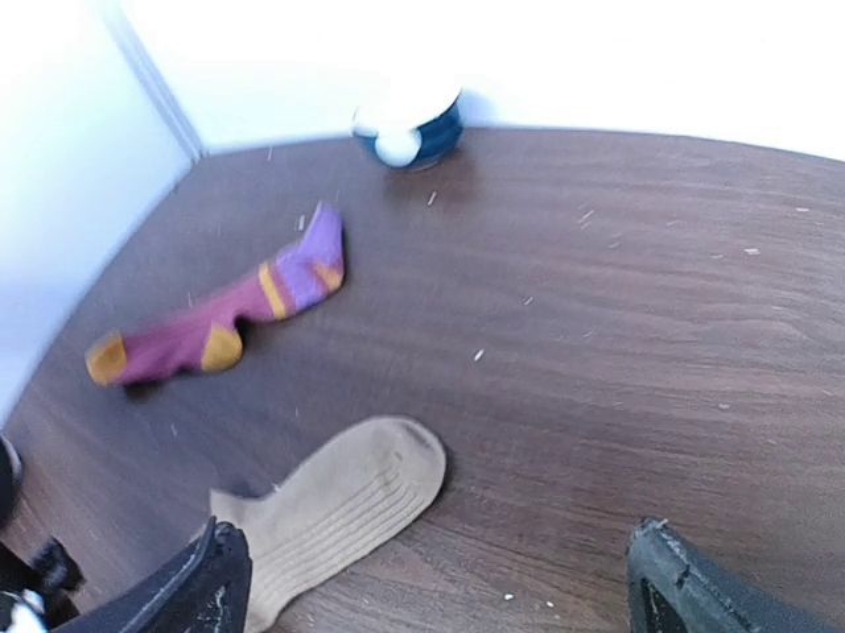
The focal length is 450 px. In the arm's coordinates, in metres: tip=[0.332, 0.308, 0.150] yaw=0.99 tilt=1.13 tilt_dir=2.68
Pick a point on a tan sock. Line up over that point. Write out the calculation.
Tan sock: pixel (350, 497)
Where the gripper would land: (509, 591)
Gap right in the picture: about -0.089 m
Gap up in the picture: about 0.060 m
Picture right, in the arm's axes = (cos(yaw), sin(yaw)) = (cos(0.99), sin(0.99)) = (0.549, 0.836)
Picture up, in the arm's axes = (-sin(yaw), cos(yaw)) = (-0.836, 0.549)
Move = gap right * picture right + gap up * picture up = -0.089 * (0.549, 0.836) + 0.060 * (-0.836, 0.549) = (-0.099, -0.041) m
Target = tip + move = (0.332, 0.308) + (-0.099, -0.041) = (0.233, 0.267) m
Distance to move = sqrt((-0.099)^2 + (-0.041)^2) = 0.107 m
Already lined up (within 0.02 m)? 0.107 >= 0.02, so no
